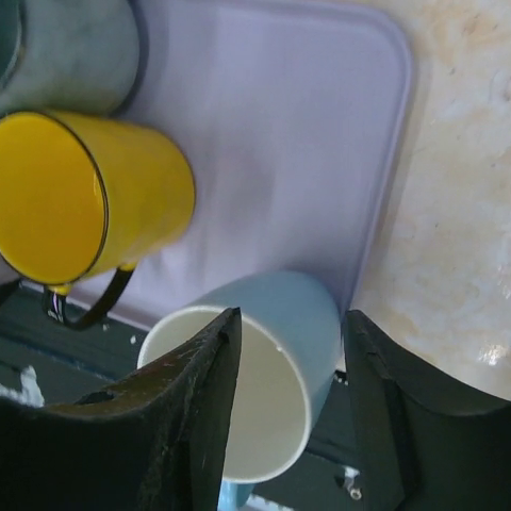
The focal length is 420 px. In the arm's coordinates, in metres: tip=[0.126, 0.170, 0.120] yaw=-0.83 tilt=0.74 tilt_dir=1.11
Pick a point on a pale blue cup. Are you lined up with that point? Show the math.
Pale blue cup: at (290, 313)
Where the gripper would land if lowered vertically: (352, 260)
Offset right in the picture: about -0.016 m
Offset up in the picture: about -0.014 m
Picture right, in the arm's axes = (cos(yaw), sin(yaw)) = (cos(-0.83), sin(-0.83)) = (0.675, -0.738)
Picture up, in the arm's axes = (-sin(yaw), cos(yaw)) = (0.738, 0.675)
Move = offset right * picture right + offset up * picture up = -0.016 * (0.675, -0.738) + (-0.014) * (0.738, 0.675) = (-0.021, 0.002) m
Target = tip + move = (0.126, 0.170) + (-0.021, 0.002) = (0.105, 0.172) m
Distance to move = sqrt((-0.021)^2 + 0.002^2) = 0.021 m
Lined up (within 0.02 m)? 0.021 >= 0.02, so no
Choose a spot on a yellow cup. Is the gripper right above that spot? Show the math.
Yellow cup: at (82, 194)
Where the gripper would land if lowered vertically: (352, 260)
Offset right in the picture: about -0.176 m
Offset up in the picture: about 0.036 m
Picture right, in the arm's axes = (cos(yaw), sin(yaw)) = (cos(-0.83), sin(-0.83)) = (0.675, -0.738)
Picture up, in the arm's axes = (-sin(yaw), cos(yaw)) = (0.738, 0.675)
Move = offset right * picture right + offset up * picture up = -0.176 * (0.675, -0.738) + 0.036 * (0.738, 0.675) = (-0.092, 0.154) m
Target = tip + move = (0.126, 0.170) + (-0.092, 0.154) = (0.034, 0.324) m
Distance to move = sqrt((-0.092)^2 + 0.154^2) = 0.179 m
Lined up (within 0.02 m)? 0.179 >= 0.02, so no
